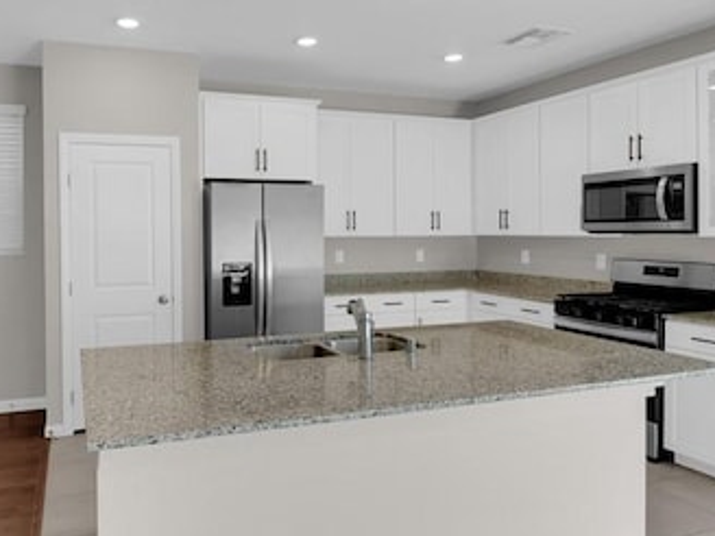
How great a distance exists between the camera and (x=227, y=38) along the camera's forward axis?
3631 millimetres

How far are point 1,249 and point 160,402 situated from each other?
3.11m

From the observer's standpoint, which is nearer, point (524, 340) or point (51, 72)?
point (524, 340)

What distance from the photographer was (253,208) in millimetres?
4016

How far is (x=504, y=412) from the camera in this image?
232 centimetres

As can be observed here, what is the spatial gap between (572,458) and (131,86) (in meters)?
3.23

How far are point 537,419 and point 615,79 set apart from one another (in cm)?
300

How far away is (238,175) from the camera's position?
4.21 metres

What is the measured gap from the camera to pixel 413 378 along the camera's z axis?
2.05 meters

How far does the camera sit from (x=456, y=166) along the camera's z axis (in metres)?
5.51

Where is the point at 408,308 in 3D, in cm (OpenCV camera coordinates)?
(37, 32, 505)

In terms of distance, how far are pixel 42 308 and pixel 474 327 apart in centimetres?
307

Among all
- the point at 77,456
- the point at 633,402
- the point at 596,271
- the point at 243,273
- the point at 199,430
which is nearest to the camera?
the point at 199,430

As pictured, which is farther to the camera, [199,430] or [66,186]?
[66,186]

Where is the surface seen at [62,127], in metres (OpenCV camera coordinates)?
(-1.89, -0.90, 3.51)

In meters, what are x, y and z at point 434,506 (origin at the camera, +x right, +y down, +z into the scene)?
(0.24, 0.82, 2.20)

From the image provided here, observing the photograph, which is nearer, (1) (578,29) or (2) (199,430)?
(2) (199,430)

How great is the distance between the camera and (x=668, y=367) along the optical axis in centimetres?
234

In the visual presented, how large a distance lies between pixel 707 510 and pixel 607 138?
2342mm

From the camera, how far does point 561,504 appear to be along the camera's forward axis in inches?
97.3

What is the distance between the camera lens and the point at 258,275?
405 centimetres

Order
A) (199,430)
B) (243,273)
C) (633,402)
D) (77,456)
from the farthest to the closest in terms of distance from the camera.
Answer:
1. (243,273)
2. (77,456)
3. (633,402)
4. (199,430)

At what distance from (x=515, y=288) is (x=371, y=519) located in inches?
147
